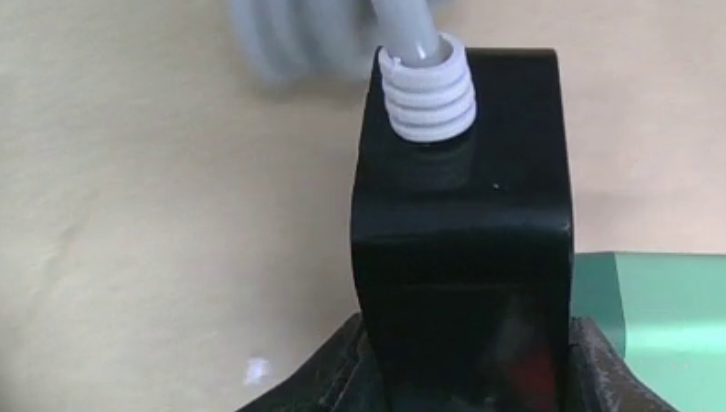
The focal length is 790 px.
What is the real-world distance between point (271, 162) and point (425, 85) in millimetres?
111

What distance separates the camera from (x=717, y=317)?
15.9cm

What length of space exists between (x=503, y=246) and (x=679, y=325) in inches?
2.85

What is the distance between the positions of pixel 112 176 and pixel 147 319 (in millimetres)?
37

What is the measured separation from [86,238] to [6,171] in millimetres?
23

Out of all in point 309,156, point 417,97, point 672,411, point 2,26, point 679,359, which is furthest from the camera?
point 309,156

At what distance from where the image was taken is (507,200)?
10.8 cm

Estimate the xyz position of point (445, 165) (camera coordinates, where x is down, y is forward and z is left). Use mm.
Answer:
(-6, 113, -12)

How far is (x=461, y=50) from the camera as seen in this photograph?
0.112 metres

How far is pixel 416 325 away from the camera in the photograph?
120 mm

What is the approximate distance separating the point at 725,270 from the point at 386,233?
0.100m

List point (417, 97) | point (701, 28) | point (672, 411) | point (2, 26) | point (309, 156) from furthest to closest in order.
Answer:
point (701, 28) > point (309, 156) > point (2, 26) > point (417, 97) > point (672, 411)

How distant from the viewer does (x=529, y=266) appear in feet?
0.362

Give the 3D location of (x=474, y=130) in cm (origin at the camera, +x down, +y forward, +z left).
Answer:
(-1.1, 11.7, -1.7)

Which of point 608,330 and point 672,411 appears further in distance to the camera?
point 608,330

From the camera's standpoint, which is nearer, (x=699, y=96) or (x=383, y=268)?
(x=383, y=268)

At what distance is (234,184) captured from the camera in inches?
8.44

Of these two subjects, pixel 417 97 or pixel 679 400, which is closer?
pixel 417 97

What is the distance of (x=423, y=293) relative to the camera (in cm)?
11.5

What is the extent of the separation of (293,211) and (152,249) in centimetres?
3.6

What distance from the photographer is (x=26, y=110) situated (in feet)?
0.640

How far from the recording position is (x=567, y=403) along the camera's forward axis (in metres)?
0.127

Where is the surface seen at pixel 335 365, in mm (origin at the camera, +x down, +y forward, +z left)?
(23, 115, 3)
